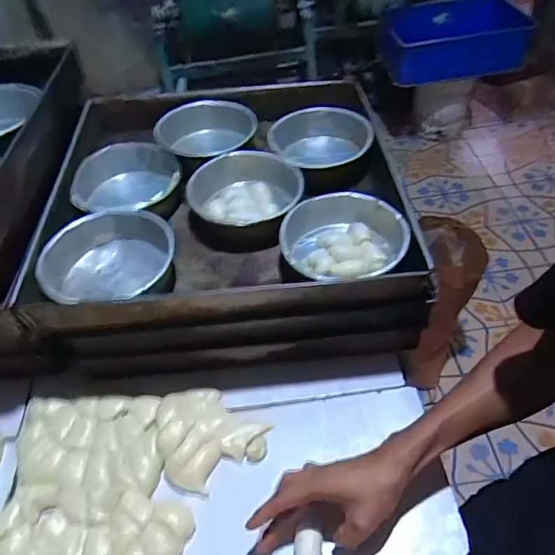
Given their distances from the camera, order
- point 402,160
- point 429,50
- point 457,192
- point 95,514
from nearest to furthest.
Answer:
point 95,514 → point 429,50 → point 457,192 → point 402,160

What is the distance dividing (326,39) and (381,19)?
0.475 meters

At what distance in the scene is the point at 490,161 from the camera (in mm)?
2205

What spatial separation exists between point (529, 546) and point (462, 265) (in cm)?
91.9

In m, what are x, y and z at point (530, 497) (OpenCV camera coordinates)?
(0.229, 0.199, 0.415)

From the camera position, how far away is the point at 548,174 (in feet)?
6.855

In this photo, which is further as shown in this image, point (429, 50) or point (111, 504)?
point (429, 50)

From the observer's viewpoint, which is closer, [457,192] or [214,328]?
[214,328]

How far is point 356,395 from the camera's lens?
1.911 ft

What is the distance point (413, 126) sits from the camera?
2.294 m

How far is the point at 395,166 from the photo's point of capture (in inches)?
93.89

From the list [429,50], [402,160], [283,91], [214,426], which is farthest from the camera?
[402,160]

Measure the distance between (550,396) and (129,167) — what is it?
0.633 metres

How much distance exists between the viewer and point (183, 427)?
55.1 cm

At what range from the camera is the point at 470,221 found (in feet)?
6.561

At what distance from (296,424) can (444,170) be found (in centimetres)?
193.7

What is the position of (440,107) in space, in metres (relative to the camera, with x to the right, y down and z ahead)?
(0.800, -0.834, 2.246)

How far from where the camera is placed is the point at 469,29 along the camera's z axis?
6.527ft

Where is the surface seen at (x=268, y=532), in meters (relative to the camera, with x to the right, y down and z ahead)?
(-0.009, 0.253, 0.454)

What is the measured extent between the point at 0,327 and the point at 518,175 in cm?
221.3

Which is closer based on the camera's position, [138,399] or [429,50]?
[138,399]

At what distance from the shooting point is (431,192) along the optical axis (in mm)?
2122

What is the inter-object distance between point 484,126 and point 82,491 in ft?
7.982
